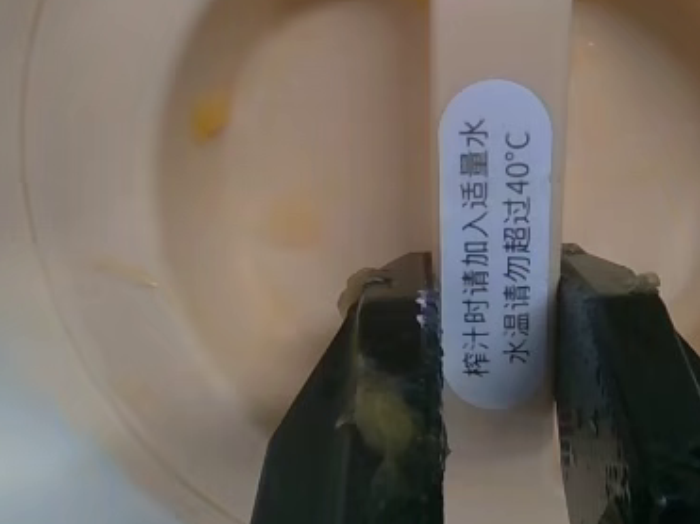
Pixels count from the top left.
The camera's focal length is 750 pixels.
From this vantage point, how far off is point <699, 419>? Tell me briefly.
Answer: Point <699, 419> sits 0.065 meters from the camera.
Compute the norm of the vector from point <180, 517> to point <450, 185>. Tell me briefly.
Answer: The direct distance between point <180, 517> and point <450, 185> works out to 0.067 meters.
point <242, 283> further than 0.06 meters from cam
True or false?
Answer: true
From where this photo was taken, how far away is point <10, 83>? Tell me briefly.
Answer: The estimated depth of point <10, 83> from the camera is 0.097 meters.
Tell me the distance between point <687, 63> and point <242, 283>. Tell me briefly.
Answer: A string stretched from point <687, 63> to point <242, 283> would measure 0.072 meters.
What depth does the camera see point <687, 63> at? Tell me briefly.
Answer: Point <687, 63> sits 0.102 meters from the camera.
